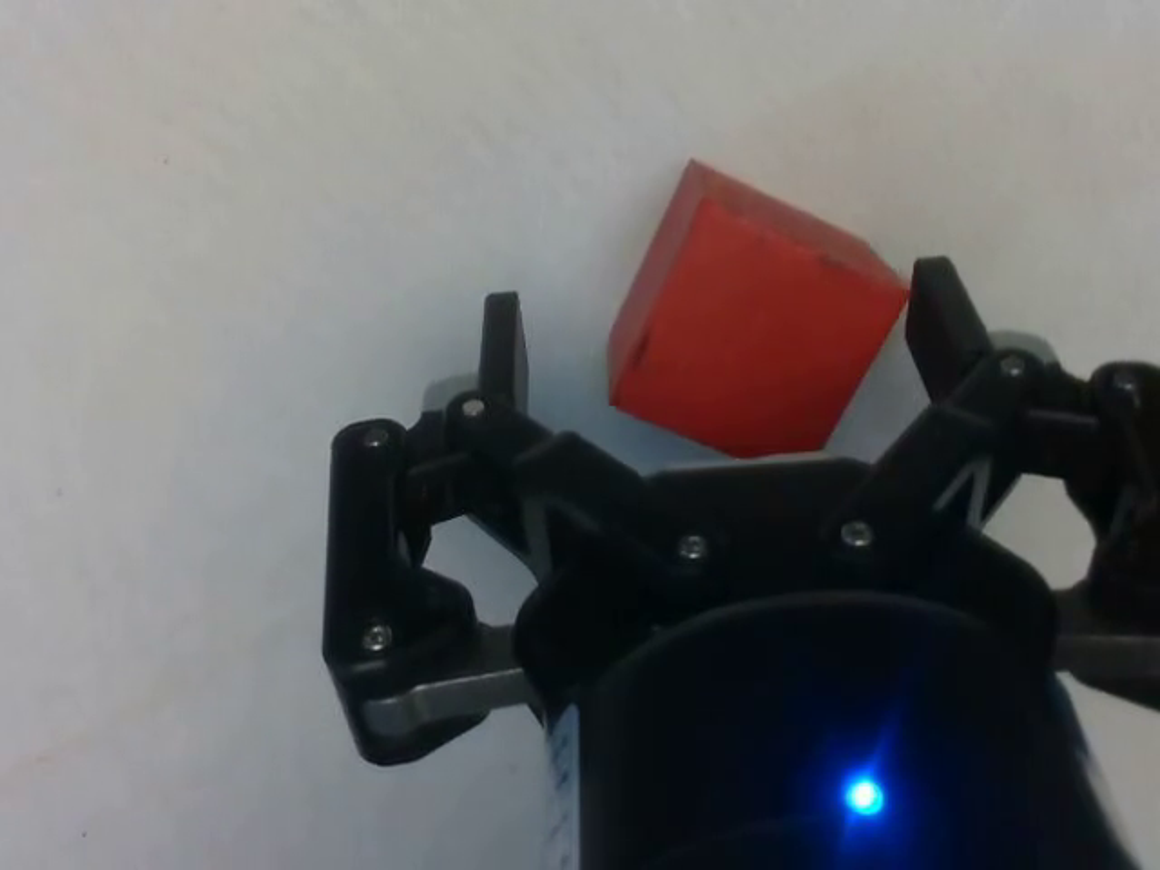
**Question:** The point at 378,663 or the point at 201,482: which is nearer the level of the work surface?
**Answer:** point at 201,482

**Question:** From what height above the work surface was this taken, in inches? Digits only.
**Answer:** 10.9

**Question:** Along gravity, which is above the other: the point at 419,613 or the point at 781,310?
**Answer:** point at 419,613

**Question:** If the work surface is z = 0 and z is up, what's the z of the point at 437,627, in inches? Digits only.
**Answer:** 5.7

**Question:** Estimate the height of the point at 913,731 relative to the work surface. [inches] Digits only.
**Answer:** 7.4

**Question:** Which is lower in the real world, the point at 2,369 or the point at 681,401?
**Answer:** point at 2,369

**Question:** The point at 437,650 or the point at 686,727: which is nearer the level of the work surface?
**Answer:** point at 437,650

